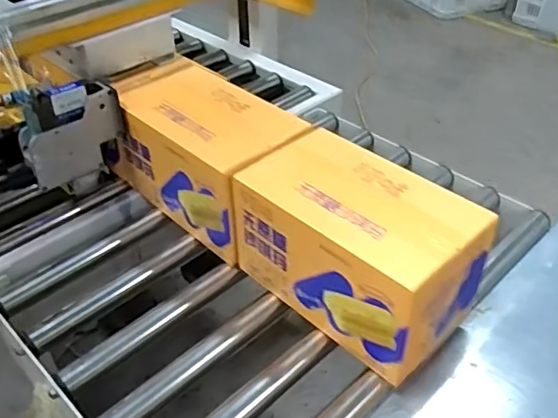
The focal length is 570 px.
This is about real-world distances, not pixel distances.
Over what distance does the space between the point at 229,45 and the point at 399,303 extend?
2.449 ft

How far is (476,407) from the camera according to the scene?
21.19 inches

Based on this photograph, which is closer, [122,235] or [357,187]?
[357,187]

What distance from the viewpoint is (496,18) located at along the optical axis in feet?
8.652

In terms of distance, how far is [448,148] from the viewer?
174.8cm

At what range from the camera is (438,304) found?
50.1 centimetres

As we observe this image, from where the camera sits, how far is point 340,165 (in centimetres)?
56.7

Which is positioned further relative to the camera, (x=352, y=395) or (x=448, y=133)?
(x=448, y=133)

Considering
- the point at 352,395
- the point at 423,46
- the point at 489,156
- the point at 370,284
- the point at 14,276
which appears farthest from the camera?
the point at 423,46

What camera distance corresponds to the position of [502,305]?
0.633m

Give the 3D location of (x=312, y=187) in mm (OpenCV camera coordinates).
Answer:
(31, -20, 540)

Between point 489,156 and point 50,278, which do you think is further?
point 489,156

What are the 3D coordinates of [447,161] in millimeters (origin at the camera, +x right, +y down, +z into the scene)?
(508, -145, 1712)

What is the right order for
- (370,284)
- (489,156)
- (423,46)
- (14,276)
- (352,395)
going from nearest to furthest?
(370,284) < (352,395) < (14,276) < (489,156) < (423,46)

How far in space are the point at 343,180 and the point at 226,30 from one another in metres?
0.664

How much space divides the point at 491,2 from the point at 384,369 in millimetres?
2489

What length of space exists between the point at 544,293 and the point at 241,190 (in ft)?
1.206

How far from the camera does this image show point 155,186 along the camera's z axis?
69.5cm

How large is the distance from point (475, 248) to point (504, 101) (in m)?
1.723

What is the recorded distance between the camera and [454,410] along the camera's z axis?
53.4 centimetres

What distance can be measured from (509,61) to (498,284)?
6.350 ft

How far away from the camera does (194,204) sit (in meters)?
0.644

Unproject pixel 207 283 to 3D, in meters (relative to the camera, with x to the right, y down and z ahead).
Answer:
(-0.080, 0.084, 0.636)
